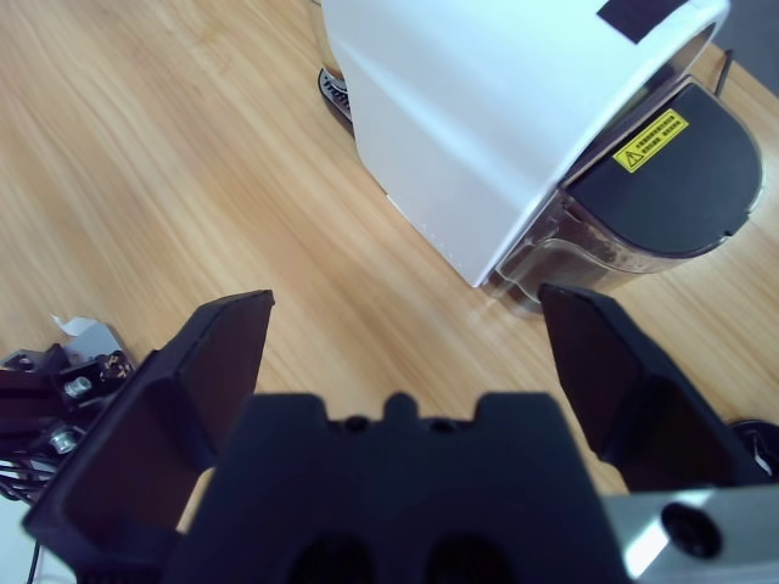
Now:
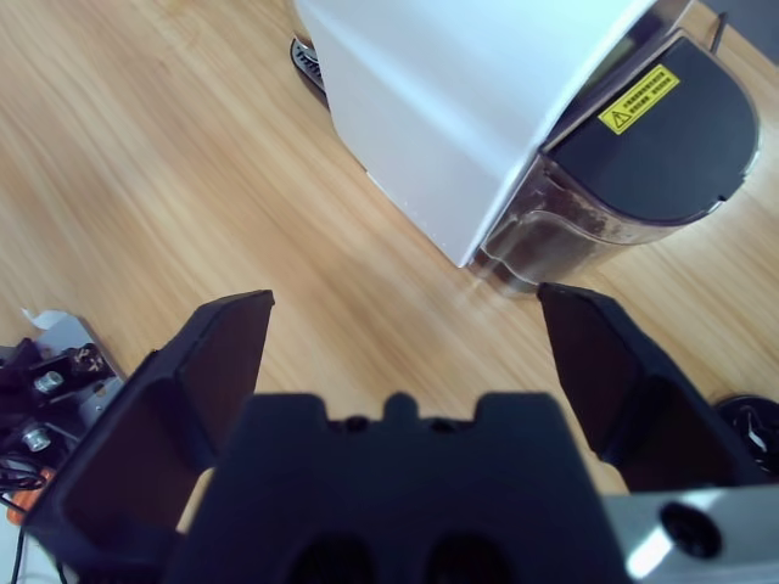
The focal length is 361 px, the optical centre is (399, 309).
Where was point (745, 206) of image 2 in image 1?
[752, 236]
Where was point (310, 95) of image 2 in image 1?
[336, 122]
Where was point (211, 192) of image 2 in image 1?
[238, 210]
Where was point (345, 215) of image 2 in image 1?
[365, 235]
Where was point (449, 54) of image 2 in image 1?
[477, 97]
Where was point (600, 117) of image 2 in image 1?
[614, 156]
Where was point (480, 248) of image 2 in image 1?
[495, 270]
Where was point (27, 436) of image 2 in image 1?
[54, 438]
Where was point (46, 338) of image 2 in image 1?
[75, 344]
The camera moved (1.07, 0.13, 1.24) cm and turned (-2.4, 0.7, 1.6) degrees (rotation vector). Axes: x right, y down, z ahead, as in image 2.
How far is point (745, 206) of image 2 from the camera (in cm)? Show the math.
In image 1: (752, 236)
Lens distortion: too large to triangulate
Depth by eye ≈ 33.9 cm
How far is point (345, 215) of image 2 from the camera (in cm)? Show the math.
In image 1: (365, 235)
Lens distortion: small
With the camera's turn undone = (365, 235) rotated by (2.4, -0.7, -1.6) degrees = (358, 220)
Disparity in x = 358 − 345 = 13 px
Pixels from centre = 358 − 399 = -41 px
Depth = (focal length × move right − pixels from centre × move ahead) / disparity = (361 × 1.07 − (-41) × 1.24) / 13 = (386.27 − (-50.84)) / 13 = 437.11 / 13 = 33.6 cm
